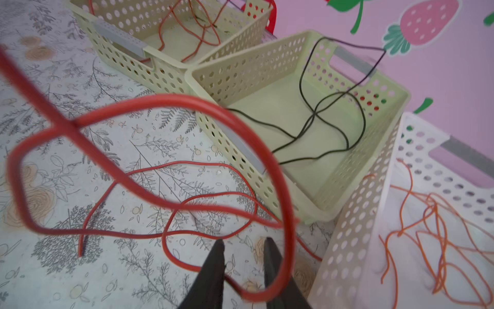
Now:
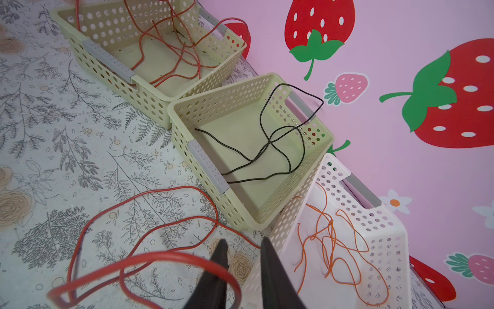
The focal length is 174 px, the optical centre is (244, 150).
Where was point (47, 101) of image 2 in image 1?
[73, 97]
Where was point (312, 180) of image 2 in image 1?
[390, 151]
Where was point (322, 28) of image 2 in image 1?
out of view
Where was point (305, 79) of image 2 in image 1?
[352, 32]
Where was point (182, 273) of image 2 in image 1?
hidden
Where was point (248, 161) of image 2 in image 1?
[291, 139]
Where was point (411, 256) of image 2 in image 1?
out of view
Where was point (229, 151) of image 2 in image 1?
[266, 128]
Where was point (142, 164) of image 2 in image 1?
[166, 152]
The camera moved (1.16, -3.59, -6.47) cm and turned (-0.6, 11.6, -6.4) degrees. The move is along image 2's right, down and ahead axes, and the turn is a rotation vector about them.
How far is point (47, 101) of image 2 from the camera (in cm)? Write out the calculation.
Same point in image 1: (73, 97)
Lens distortion: small
Without the rotation = (73, 97) rotated by (0.6, -11.6, 6.4) degrees = (-6, 54)
Disparity in x = -6 - 47 = -53 px
Pixels from centre = -6 - 244 = -250 px
Depth = (focal length * move right - pixels from centre * move ahead) / disparity = (174 * 1.16 - (-250) * (-6.47)) / (-53) = (201.84 - 1617.5) / (-53) = -1415.66 / (-53) = 26.7 cm
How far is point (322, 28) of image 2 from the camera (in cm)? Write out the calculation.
Same point in image 1: out of view, so can't triangulate
Depth by eye: about 41.1 cm
